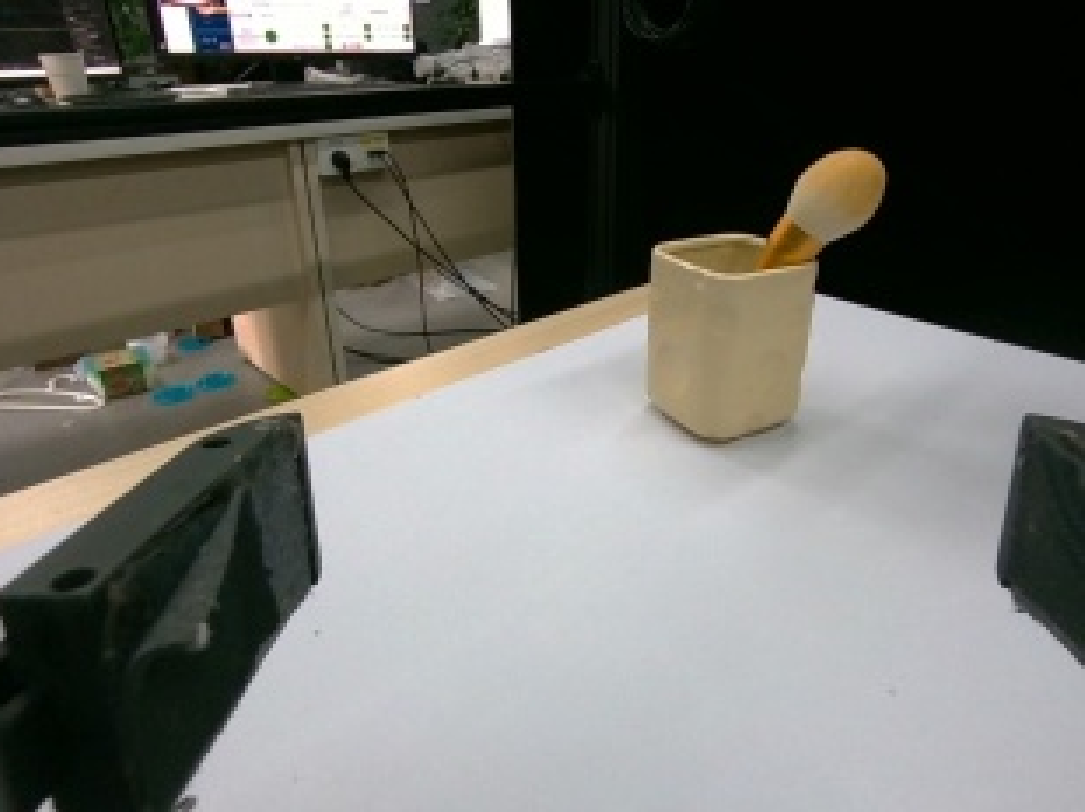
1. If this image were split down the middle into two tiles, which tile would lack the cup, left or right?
left
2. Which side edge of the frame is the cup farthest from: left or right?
left
